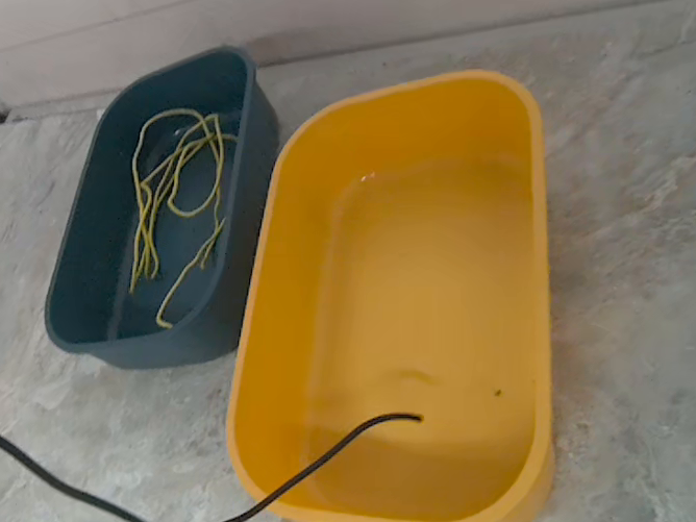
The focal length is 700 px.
**Is the surface at [248, 67] more remote from the camera than the surface at [553, 474]?**
Yep

**Of the surface at [113, 452] and the surface at [521, 314], which one is farther from the camera?**
The surface at [113, 452]

**Guess how far the surface at [501, 182] is from the lens.**
46.1 cm

**How far is the surface at [684, 196] from me, looking through this camera?**
42.0 cm

